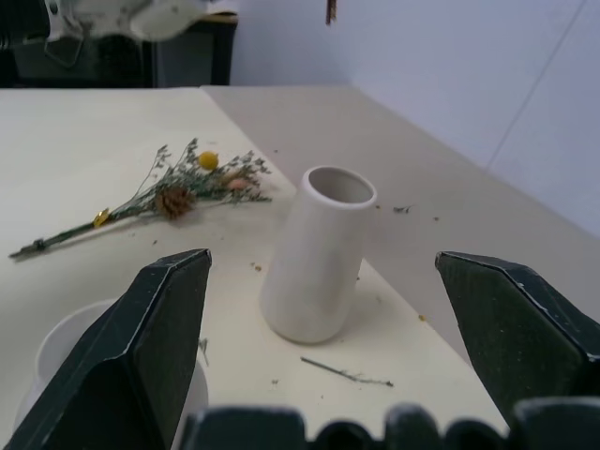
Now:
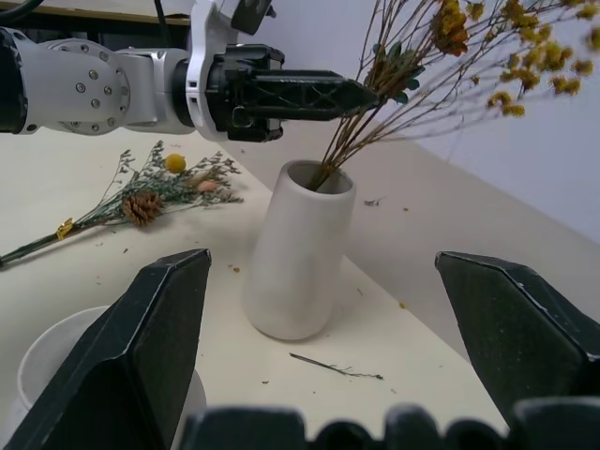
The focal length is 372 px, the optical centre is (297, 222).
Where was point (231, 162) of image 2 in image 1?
[261, 162]
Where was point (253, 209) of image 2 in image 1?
[280, 209]
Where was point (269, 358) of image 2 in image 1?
[281, 358]
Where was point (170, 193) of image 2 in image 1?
[200, 190]
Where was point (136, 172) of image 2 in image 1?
[170, 168]
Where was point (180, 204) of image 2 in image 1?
[210, 201]
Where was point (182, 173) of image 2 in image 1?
[214, 171]
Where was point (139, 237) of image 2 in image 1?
[168, 230]
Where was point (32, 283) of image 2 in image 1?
[68, 268]
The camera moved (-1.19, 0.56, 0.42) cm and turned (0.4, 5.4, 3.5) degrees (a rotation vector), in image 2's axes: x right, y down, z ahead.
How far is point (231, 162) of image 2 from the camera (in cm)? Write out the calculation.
Same point in image 1: (261, 162)
Lens distortion: small
Without the rotation = (261, 162) rotated by (-0.4, -5.4, -3.5) degrees = (222, 167)
Shift in x = 222 - 231 = -9 px, too small to triangulate
Depth ≈ 53.8 cm
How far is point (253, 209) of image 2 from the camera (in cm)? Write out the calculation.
Same point in image 1: (280, 209)
Lens distortion: small
Without the rotation = (280, 209) rotated by (-0.4, -5.4, -3.5) degrees = (244, 214)
Shift in x = 244 - 253 = -9 px, too small to triangulate
Depth ≈ 45.4 cm
